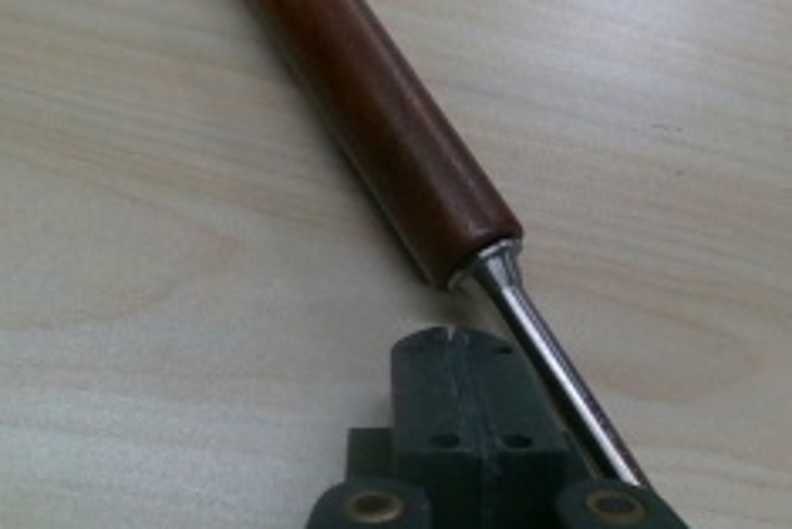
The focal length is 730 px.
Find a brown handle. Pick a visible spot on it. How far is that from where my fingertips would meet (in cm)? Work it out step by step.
Where the fingertips would meet: at (445, 392), depth ≈ 11.4 cm
Brown handle: at (443, 203), depth ≈ 11.5 cm
Forward = object depth - fingertip depth = 11.5 - 11.4 = 0.1 cm
Right of the fingertips ≈ 0.0 cm
Down from the fingertips ≈ -3.0 cm
Straight-line distance = sqrt(forward^2 + right^2 + down^2) = sqrt(0.1^2 + 0.0^2 + (-3.0)^2) = 3.0 cm
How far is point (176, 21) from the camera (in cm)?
14.8
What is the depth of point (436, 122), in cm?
12.8
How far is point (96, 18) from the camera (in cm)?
14.5
